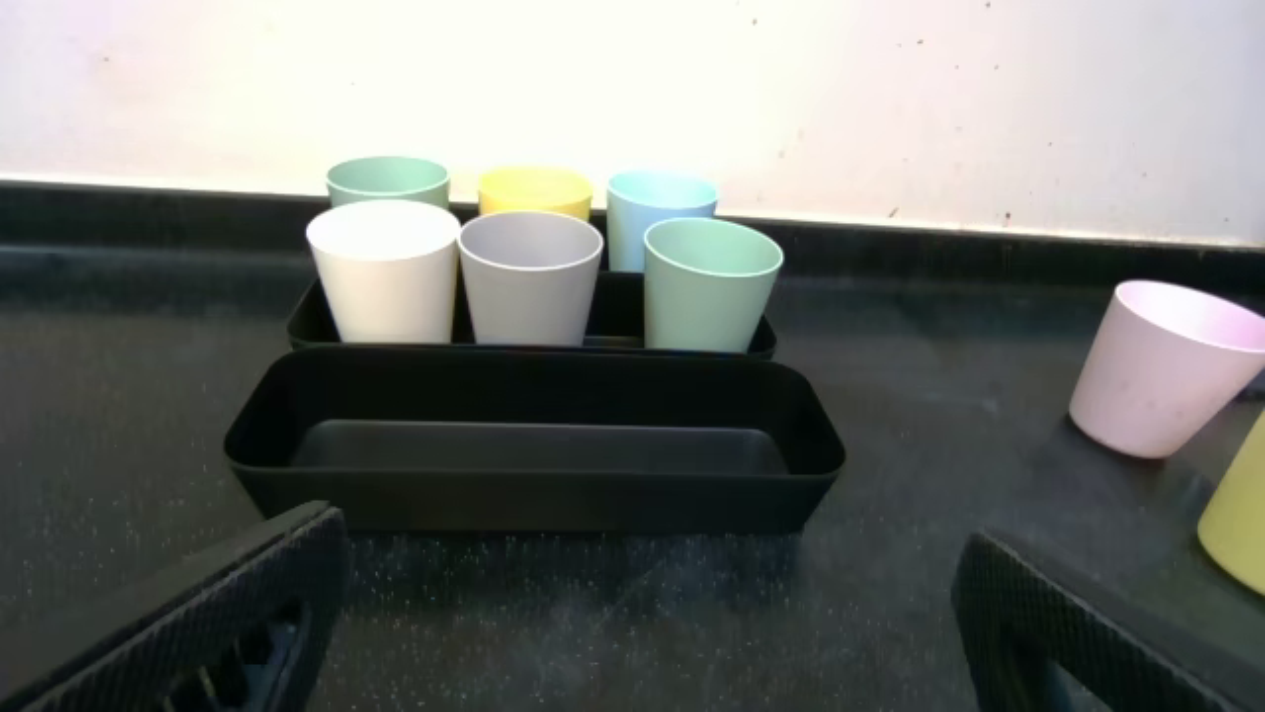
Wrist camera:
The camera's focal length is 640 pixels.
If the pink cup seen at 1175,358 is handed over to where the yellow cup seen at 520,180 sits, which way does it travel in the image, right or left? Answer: left
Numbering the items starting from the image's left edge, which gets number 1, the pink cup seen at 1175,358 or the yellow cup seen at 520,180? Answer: the yellow cup
